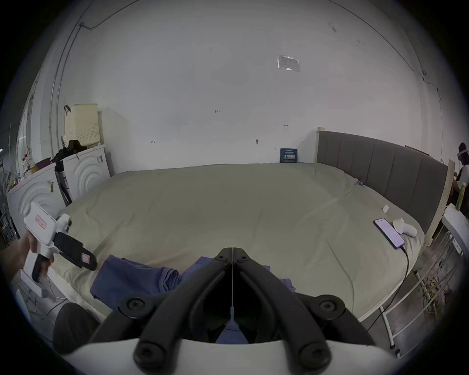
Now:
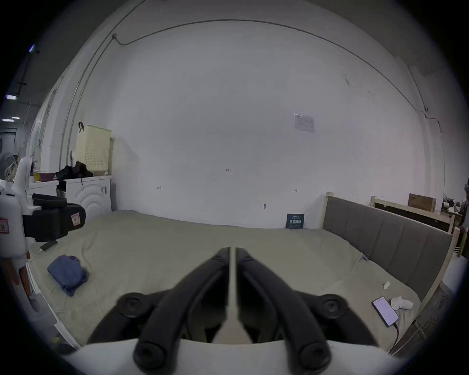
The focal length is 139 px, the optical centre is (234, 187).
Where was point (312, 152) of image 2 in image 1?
[299, 90]
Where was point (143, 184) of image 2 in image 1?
[136, 143]
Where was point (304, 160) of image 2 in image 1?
[291, 97]
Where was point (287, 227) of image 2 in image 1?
[282, 161]
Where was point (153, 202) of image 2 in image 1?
[149, 157]
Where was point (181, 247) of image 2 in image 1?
[180, 184]
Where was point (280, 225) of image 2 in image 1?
[274, 159]
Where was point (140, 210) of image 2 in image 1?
[137, 169]
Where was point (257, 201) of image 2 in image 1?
[249, 137]
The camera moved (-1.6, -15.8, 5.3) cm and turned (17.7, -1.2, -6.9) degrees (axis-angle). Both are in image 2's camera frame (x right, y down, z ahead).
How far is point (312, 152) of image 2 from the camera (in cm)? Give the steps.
Match in image 1: (299, 90)
Lens distortion: too large to triangulate
Estimated depth ≈ 114.3 cm
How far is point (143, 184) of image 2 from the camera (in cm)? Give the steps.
Match in image 1: (136, 143)
Lens distortion: too large to triangulate
Estimated depth ≈ 118.4 cm
